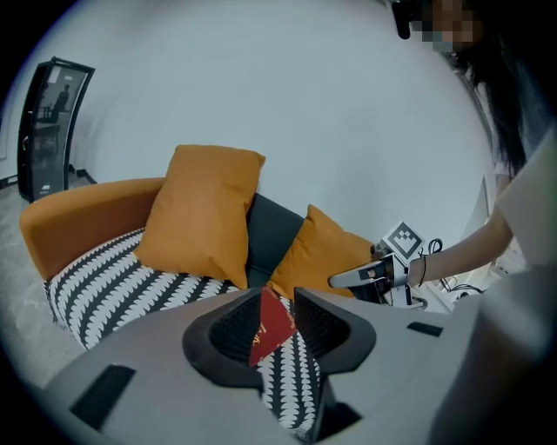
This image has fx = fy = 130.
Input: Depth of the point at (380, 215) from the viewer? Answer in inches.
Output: Roughly 24.9 inches from the viewpoint.
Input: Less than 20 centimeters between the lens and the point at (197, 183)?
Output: No.
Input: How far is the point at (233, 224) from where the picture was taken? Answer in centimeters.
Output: The camera is 36.7 centimeters from the point at (233, 224).
